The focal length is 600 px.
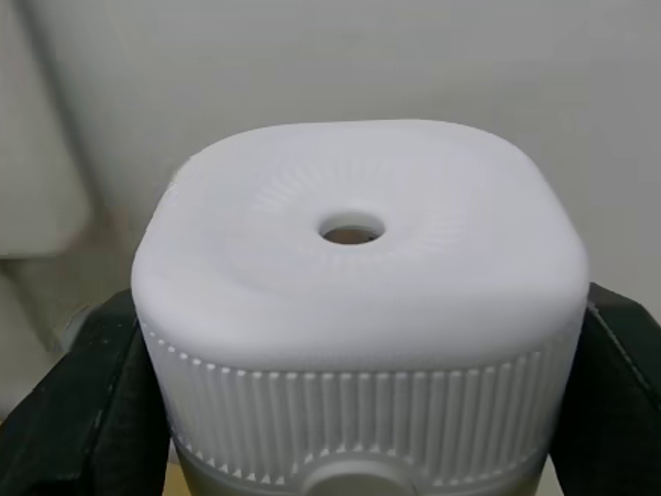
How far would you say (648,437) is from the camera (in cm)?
6.4

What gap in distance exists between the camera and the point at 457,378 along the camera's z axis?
0.202ft

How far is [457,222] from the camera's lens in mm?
73

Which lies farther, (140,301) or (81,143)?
(81,143)

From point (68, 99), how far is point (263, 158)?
0.509 ft

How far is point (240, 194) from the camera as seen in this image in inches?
3.16

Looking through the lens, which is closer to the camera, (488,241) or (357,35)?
(488,241)

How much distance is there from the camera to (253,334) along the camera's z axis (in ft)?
0.197

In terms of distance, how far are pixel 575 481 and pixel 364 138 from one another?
5.6cm

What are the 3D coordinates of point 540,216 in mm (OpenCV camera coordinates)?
(26, -4, 75)

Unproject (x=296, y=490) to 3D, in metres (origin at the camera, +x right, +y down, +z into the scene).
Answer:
(-0.004, 0.028, 0.068)

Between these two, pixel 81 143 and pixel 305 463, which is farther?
pixel 81 143

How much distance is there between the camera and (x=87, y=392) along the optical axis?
0.064 meters

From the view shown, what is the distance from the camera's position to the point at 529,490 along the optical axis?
77mm

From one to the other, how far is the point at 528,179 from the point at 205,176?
0.046 meters

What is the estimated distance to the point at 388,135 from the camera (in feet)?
0.311
